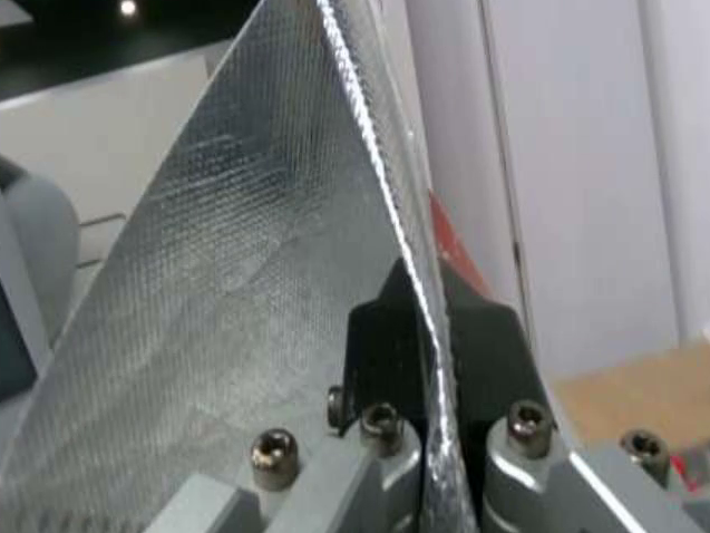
Query: Depth to point (581,107), please.
Result: 1.33 m.
Query: Is the gap between the camera and point (674,158) smaller than 0.56 m? (Y/N)
Result: N.
Query: how far away is point (593,134) from the camera in this shot
Result: 1.33 m.
Query: What's the depth of point (71,398) in this frame?
Result: 0.17 m.
Query: What's the z-distance of point (483,164) from the camera?
Result: 1.32 m.
Query: What is the distance between the camera and point (116,519)?
Result: 0.17 m.
Query: What's the depth to point (625,102)?
Result: 1.34 m.
Query: Measure point (581,107) to point (71,398), straight line.
Result: 1.37 m.
